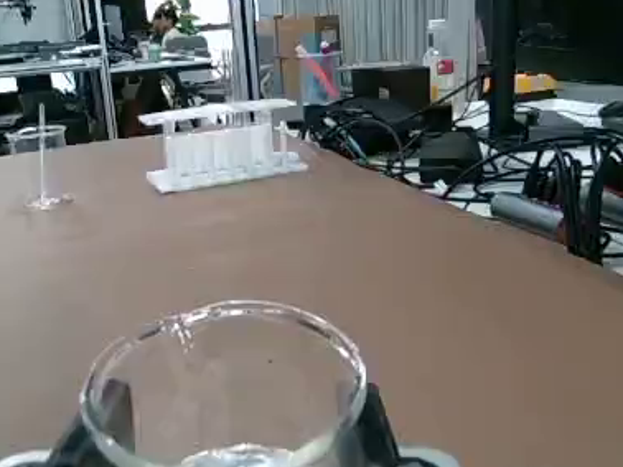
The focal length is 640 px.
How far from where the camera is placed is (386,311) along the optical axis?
1.614ft

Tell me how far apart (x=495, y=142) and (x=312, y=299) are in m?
0.637

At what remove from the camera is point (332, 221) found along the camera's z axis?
2.296ft

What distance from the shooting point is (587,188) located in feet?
1.979

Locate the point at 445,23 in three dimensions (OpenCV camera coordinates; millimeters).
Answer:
(287, -449, 1349)

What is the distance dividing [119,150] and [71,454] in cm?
109.4

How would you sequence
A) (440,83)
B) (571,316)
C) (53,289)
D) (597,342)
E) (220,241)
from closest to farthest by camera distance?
(597,342), (571,316), (53,289), (220,241), (440,83)

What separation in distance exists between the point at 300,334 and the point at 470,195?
67.4cm

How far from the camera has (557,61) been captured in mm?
1046

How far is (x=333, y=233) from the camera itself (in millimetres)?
664

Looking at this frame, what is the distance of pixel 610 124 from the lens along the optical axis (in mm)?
1124

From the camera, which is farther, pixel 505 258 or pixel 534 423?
pixel 505 258

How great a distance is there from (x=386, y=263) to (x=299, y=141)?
0.581 meters

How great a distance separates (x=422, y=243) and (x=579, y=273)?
143mm

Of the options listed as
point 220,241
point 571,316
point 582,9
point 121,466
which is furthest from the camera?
point 582,9

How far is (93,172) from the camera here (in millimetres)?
997

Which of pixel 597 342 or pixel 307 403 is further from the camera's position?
pixel 597 342

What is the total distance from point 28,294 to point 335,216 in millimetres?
328

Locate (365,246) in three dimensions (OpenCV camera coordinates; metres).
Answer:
(0.051, 0.012, 0.624)

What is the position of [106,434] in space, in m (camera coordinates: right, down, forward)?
(-0.040, 0.039, 0.126)

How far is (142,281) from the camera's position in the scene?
570 mm

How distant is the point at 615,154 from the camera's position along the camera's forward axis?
2.241ft

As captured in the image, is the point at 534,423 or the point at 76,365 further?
the point at 76,365
